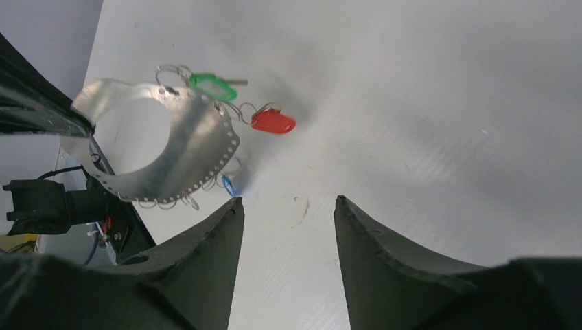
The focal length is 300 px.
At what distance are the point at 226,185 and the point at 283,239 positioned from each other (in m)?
0.101

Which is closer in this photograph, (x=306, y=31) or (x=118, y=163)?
(x=306, y=31)

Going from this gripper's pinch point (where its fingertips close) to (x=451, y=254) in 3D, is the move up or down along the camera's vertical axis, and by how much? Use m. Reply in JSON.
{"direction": "down", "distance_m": 0.046}

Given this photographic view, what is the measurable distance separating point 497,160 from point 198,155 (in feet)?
0.698

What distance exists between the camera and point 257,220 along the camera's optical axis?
334 millimetres

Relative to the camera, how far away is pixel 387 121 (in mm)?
245

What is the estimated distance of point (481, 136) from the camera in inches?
8.07

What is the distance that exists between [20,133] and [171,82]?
24.7 cm

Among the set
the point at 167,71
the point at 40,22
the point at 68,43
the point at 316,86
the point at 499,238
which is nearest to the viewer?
the point at 499,238

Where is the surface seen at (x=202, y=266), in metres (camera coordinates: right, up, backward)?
(-0.024, -0.027, -0.080)

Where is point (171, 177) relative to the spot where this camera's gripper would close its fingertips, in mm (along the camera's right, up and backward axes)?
(-94, 10, -87)

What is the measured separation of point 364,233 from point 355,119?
18.1 centimetres

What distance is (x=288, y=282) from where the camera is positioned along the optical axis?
0.308 meters

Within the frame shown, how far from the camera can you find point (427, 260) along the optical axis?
2.84 inches

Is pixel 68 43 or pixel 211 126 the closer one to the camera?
pixel 211 126

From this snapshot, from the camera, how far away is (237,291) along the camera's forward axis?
1.163 feet

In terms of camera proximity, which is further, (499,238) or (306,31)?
(306,31)

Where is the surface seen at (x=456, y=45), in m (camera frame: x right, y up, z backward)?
(0.120, 0.089, -0.214)

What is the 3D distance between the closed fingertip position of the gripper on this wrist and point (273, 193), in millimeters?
171

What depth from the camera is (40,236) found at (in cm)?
87.3

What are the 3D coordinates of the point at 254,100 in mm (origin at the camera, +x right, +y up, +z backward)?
(-42, 76, -335)

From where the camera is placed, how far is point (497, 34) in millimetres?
199

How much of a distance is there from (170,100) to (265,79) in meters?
0.137

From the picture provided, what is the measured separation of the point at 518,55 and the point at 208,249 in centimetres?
22.5

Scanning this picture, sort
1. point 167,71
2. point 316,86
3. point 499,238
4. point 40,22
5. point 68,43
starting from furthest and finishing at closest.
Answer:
point 68,43 > point 40,22 > point 167,71 > point 316,86 > point 499,238

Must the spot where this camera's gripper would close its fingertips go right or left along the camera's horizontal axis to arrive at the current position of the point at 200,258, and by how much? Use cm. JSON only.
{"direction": "left", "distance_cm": 2.3}

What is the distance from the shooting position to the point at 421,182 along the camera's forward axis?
229 millimetres
